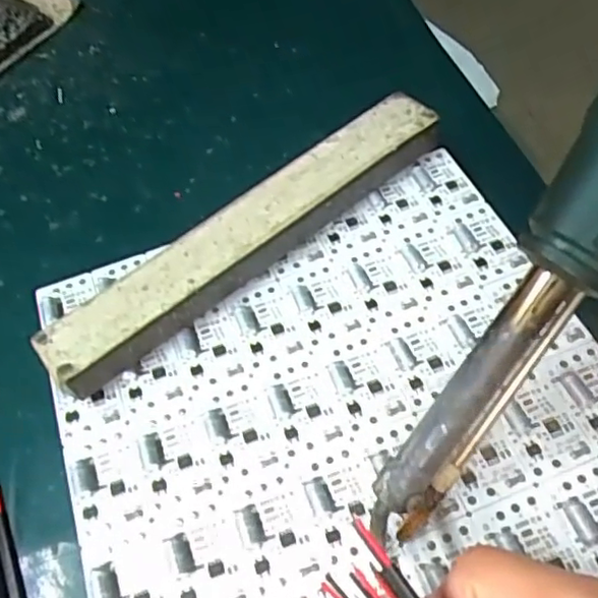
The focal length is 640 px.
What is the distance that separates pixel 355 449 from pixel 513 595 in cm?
8.0

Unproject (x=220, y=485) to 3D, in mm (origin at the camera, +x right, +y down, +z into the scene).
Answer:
(-29, 68, 232)

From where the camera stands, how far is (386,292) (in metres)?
0.272

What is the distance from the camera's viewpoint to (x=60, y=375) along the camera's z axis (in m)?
0.235

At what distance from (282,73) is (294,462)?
0.862 feet

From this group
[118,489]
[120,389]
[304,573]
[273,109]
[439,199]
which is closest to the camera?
[304,573]

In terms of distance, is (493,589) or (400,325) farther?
(400,325)

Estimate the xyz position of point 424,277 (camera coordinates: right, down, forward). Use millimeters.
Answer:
(54, -9, 274)

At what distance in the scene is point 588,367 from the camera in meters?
0.243

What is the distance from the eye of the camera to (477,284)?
0.270 m

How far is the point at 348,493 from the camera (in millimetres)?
225

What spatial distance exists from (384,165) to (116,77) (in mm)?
213

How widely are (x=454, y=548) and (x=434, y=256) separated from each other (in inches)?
4.82

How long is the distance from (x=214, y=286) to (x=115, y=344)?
0.148ft

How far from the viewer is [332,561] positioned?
0.213 metres

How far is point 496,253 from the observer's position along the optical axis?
0.277 metres

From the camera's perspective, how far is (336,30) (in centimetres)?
43.0

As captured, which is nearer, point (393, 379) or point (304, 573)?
point (304, 573)

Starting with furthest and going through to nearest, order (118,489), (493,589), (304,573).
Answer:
1. (118,489)
2. (304,573)
3. (493,589)

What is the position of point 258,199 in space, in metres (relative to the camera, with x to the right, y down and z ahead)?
(-0.017, -0.043, 0.276)

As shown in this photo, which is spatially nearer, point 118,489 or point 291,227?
point 118,489

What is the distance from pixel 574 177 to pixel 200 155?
0.774 ft

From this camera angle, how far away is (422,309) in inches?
10.45
